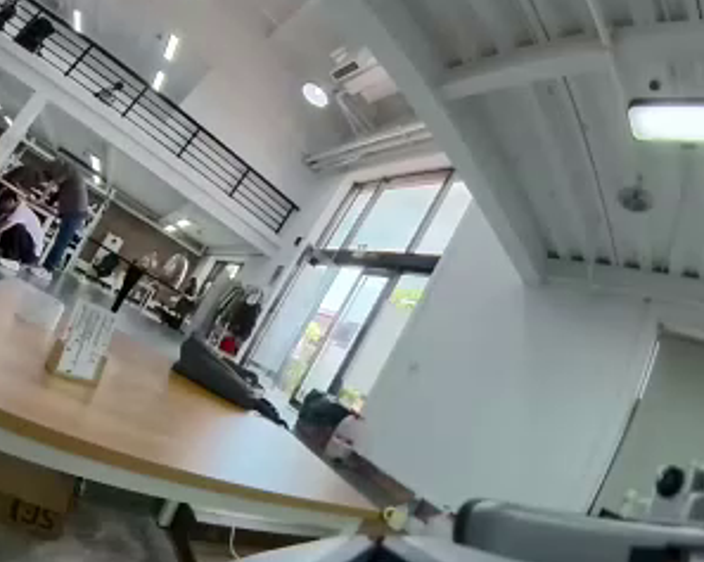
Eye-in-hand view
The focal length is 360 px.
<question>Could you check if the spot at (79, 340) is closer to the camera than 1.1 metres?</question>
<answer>Yes</answer>
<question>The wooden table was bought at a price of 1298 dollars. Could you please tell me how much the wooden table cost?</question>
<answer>The wooden table cost 1298 dollars.</answer>
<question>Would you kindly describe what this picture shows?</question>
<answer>The picture is a tilted view of a bright, high-ceilinged indoor space with a wooden table in front, tall windows, a white wall, an upper level with a black railing, and people in the background at the left.</answer>
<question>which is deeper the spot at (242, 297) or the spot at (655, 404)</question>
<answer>The spot at (242, 297)</answer>
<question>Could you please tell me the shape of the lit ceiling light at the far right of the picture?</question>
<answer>It is a rectangle with rounded corners.</answer>
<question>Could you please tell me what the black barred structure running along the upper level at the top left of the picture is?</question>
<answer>It is a black railing.</answer>
